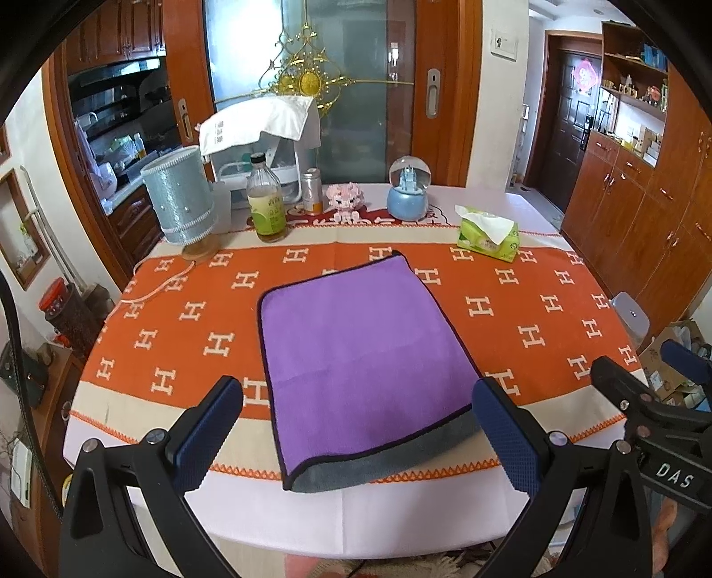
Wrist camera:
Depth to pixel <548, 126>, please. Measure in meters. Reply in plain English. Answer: The distance between the lens and pixel <548, 126> is 2.077 meters.
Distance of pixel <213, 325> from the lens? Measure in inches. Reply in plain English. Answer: Relative to the camera, pixel <213, 325> sits at a depth of 16.9 inches.
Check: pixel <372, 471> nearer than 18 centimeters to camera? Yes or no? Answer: no
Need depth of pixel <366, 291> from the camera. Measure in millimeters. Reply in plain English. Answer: The z-distance from the camera to pixel <366, 291> is 466 millimeters.
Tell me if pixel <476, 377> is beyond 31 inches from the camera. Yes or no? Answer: no
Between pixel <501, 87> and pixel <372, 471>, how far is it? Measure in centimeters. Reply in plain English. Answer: Taking depth into account, pixel <372, 471> and pixel <501, 87> are 96.9 centimeters apart.
